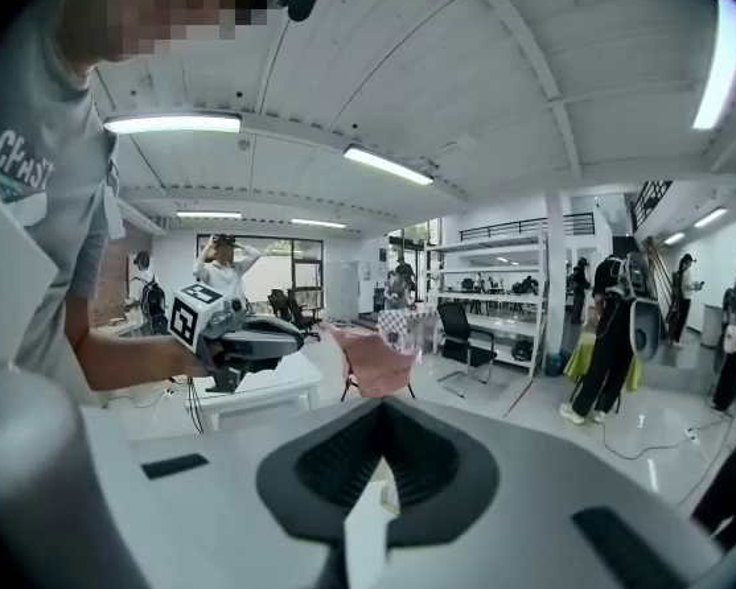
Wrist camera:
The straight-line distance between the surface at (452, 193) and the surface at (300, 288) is 15.5 ft.
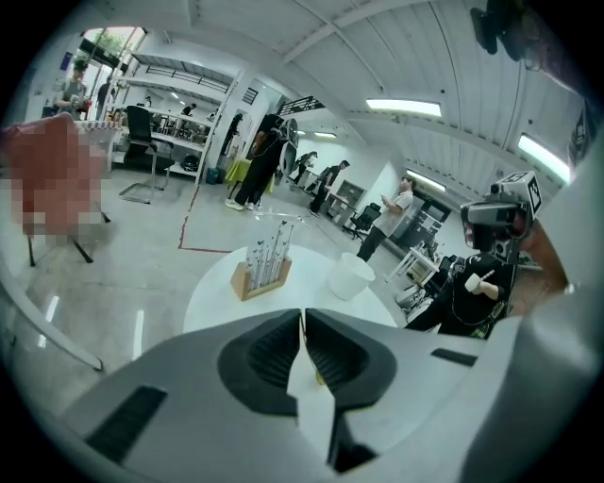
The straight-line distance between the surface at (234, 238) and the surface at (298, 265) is 4.1 ft.
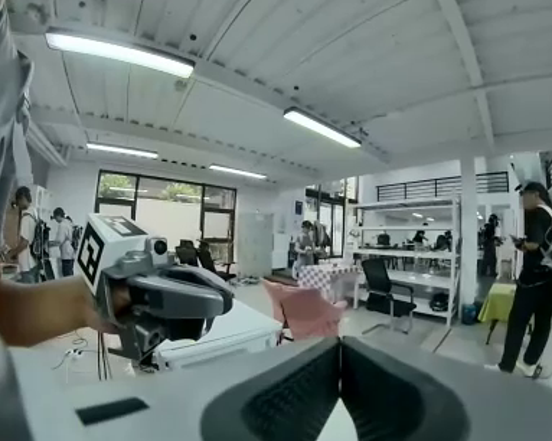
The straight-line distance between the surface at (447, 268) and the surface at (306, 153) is 11.4 ft.
